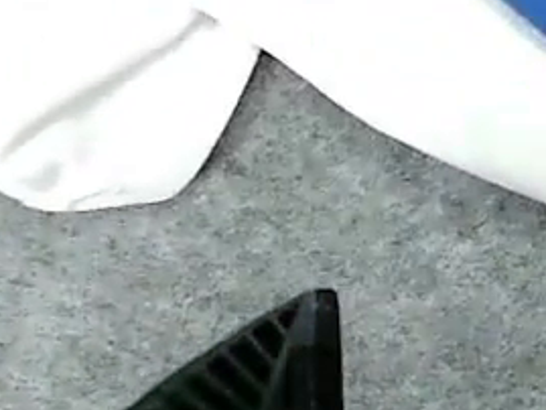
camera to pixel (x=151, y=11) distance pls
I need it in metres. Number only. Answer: 0.155
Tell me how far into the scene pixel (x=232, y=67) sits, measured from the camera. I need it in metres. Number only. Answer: 0.162
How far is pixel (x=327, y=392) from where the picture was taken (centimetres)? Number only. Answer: 12.4
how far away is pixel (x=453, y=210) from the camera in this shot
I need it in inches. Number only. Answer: 7.1
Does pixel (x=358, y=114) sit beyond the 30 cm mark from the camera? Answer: no
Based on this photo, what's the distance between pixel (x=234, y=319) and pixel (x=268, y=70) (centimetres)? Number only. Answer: 5.8
